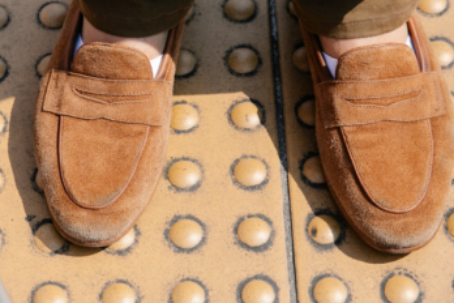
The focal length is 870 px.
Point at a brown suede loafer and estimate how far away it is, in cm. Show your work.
Pixel: (101, 133)
Endpoints: (90, 246), (111, 45)
Size in pixels = sqrt((111 - 90)**2 + (246 - 45)**2) = 202 px
Real size ~ 17.2 cm
Depth = focal length * real size / size in pixels = 870 * 17.2 / 202 = 74.1 cm
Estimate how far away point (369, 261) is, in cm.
72.8
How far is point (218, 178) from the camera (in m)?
0.771
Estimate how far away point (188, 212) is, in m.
0.758
